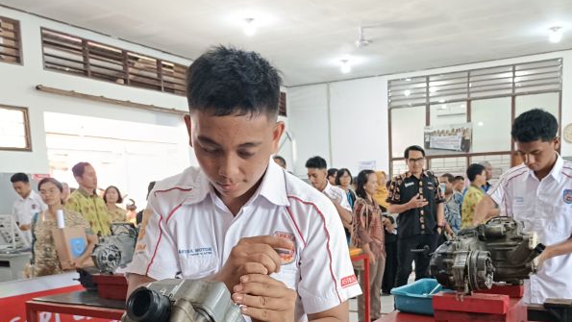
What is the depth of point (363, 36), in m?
7.90
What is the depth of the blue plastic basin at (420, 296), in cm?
228.1
